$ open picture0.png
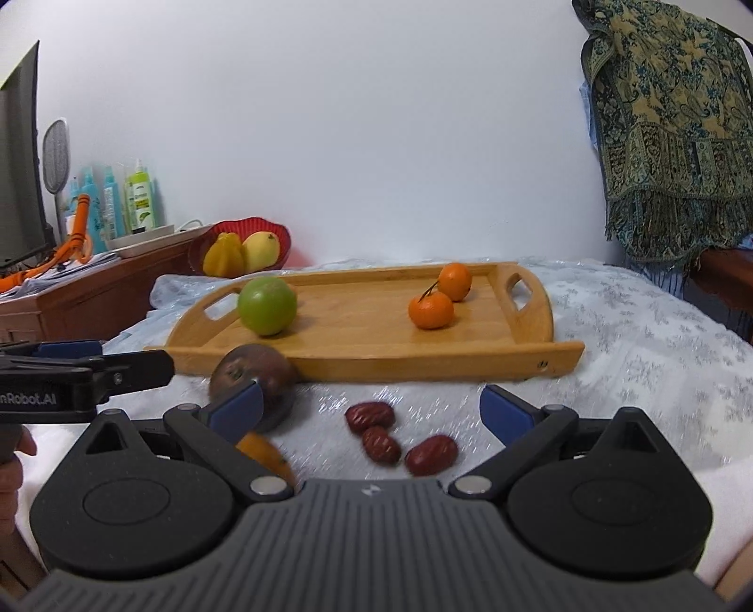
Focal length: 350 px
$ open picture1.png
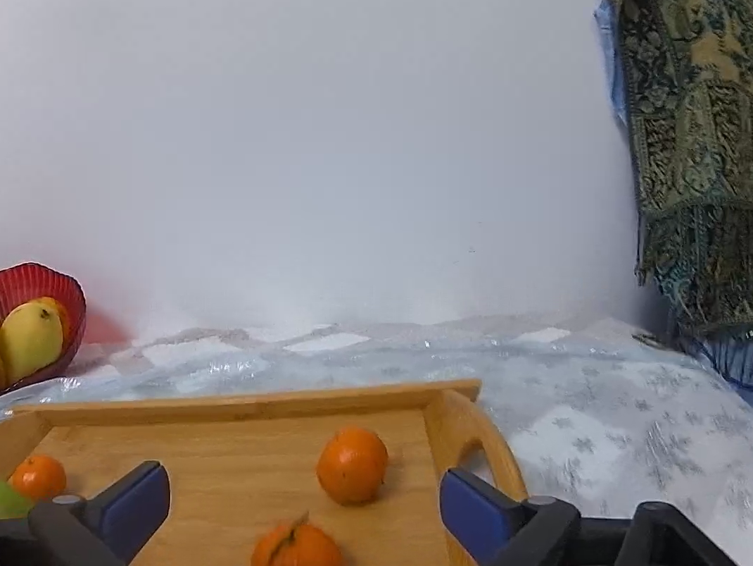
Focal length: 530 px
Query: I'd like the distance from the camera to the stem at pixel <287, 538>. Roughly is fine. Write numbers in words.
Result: twenty-two centimetres
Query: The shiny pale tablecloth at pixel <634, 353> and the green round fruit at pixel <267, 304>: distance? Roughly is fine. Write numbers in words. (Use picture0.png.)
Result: thirty-four centimetres
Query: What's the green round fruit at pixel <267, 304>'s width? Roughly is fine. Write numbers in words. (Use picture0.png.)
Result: six centimetres
